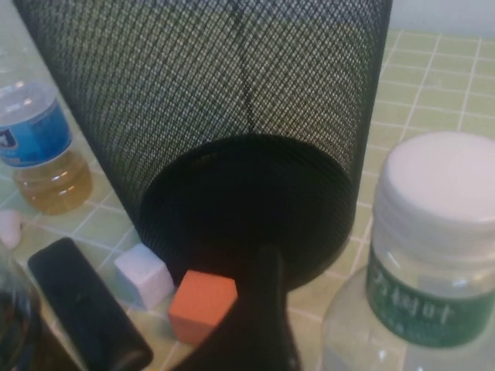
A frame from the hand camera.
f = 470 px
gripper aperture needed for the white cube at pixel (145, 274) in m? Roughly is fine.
Best guess: 0.03 m.

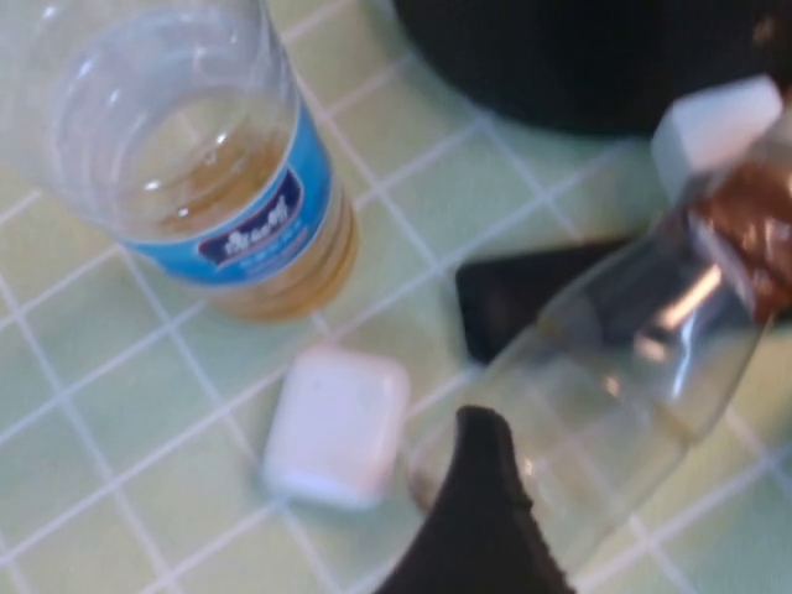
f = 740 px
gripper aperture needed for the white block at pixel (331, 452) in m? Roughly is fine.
Best guess: 0.04 m.

